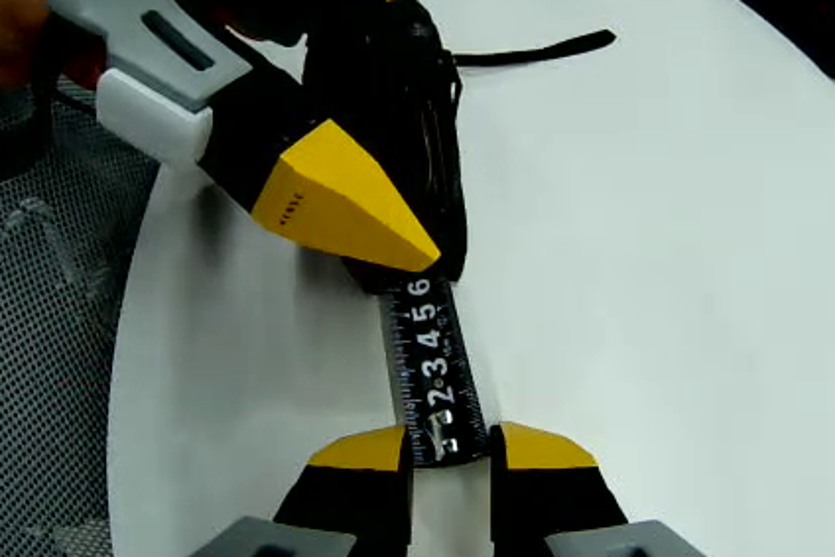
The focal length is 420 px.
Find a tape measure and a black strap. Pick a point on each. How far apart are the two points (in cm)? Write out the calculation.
Tape measure: pixel (434, 388), depth ~ 11.6 cm
Black strap: pixel (587, 44), depth ~ 25.3 cm
Difference across the image ~ 19.4 cm
Depth difference = 25.3 - 11.6 = 13.7 cm
Total distance = sqrt(difference across the image**2 + depth difference**2) = sqrt(19.4**2 + 13.7**2) = 23.7 cm
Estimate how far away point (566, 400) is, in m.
0.132
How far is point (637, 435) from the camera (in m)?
0.121
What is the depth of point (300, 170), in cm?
9.4
